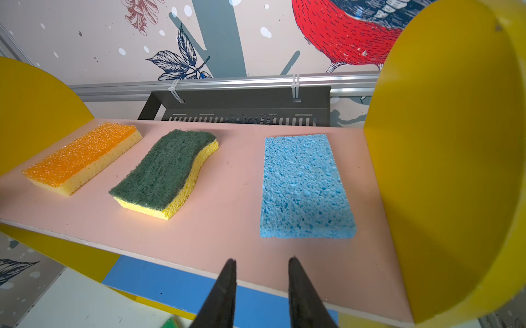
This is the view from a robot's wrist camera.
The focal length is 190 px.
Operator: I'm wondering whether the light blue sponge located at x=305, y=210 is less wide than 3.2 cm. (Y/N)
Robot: N.
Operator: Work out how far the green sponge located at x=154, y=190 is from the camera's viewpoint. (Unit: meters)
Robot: 0.179 m.
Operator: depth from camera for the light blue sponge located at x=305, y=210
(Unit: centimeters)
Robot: 15.4 cm.
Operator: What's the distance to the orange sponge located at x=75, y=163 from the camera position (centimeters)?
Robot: 22.7 cm.
